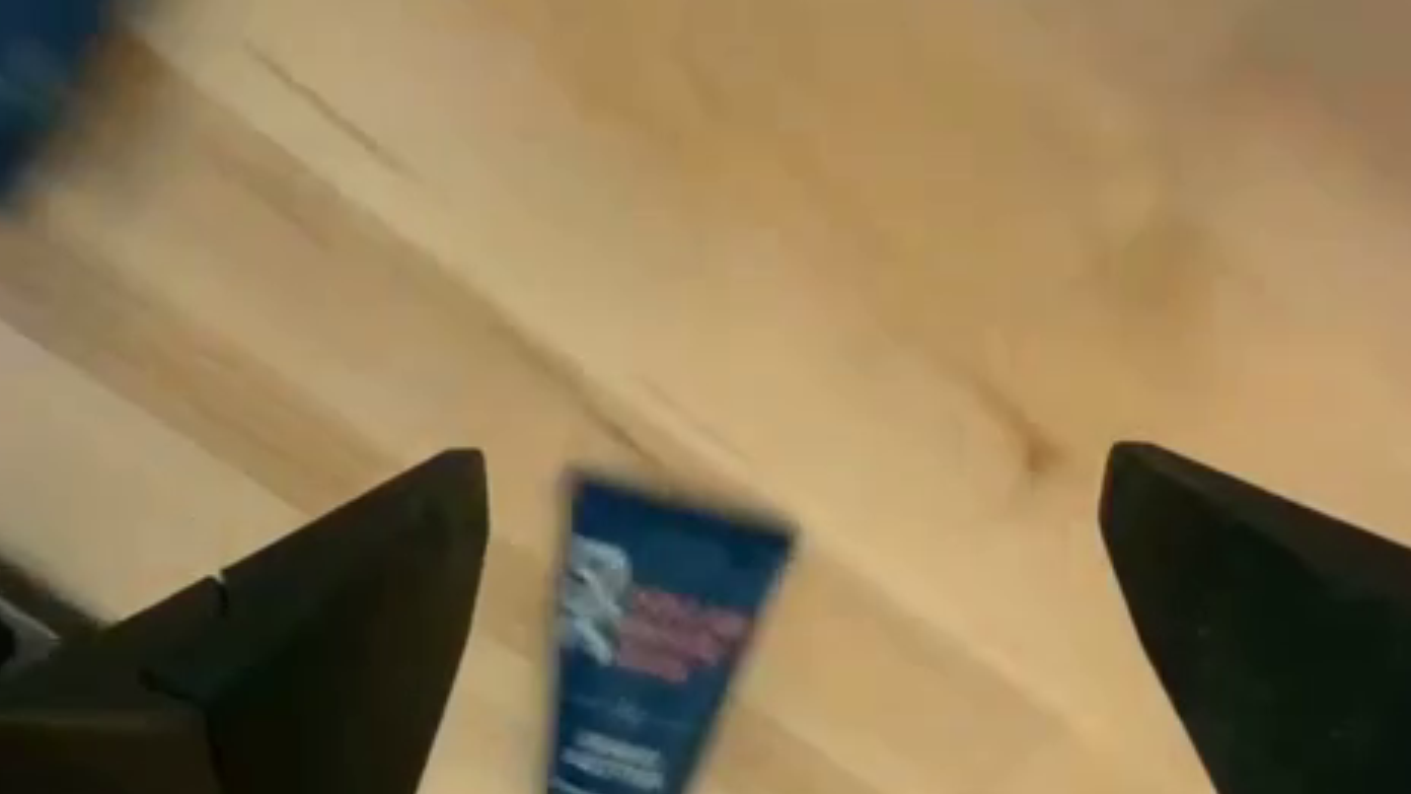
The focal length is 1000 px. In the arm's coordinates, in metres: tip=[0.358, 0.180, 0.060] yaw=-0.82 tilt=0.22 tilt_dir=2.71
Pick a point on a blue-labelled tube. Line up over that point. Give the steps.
Blue-labelled tube: pixel (646, 658)
Spot straight below the gripper: (869, 281)
Error right in the image ~ -0.040 m
Error up in the image ~ -0.086 m
Image right, in the arm's axes = (cos(yaw), sin(yaw)) = (cos(-0.82), sin(-0.82)) = (0.682, -0.731)
Image up, in the arm's axes = (-sin(yaw), cos(yaw)) = (0.731, 0.682)
Move = error right * image right + error up * image up = -0.040 * (0.682, -0.731) + (-0.086) * (0.731, 0.682) = (-0.090, -0.029) m
New position = tip + move = (0.358, 0.180) + (-0.090, -0.029) = (0.268, 0.151) m
Length of the move = sqrt((-0.090)**2 + (-0.029)**2) = 0.095 m
Lined up to begin with (within 0.02 m)? 0.095 >= 0.02, so no
